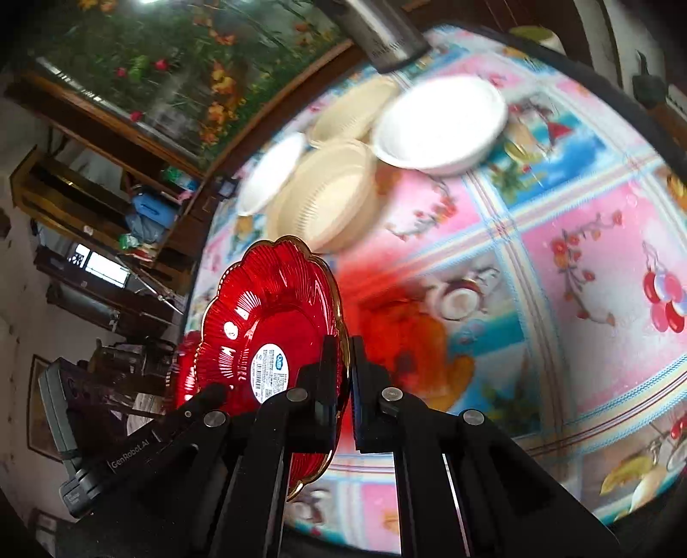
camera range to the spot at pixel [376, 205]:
10 in
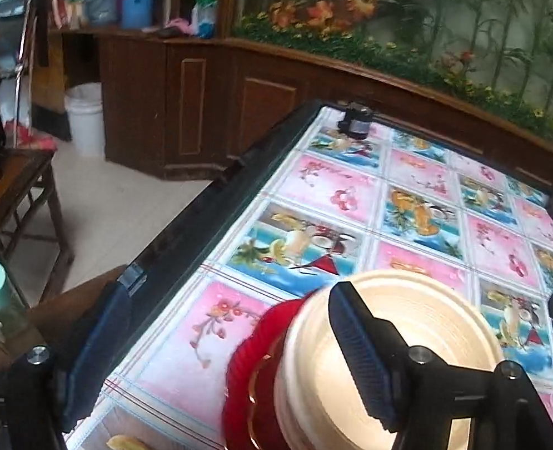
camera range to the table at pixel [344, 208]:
17 in
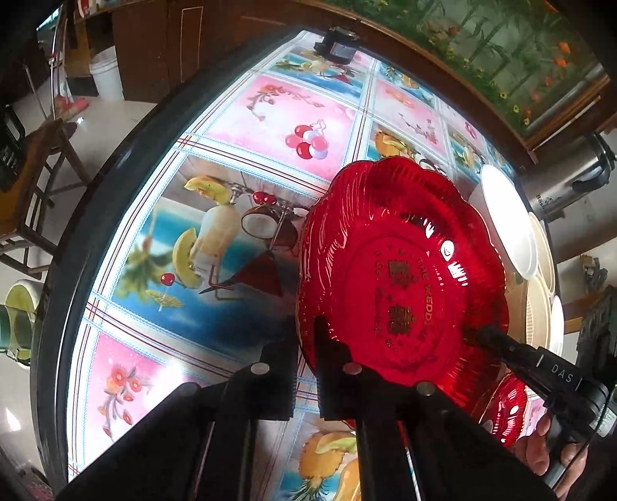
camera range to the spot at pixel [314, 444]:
5 in
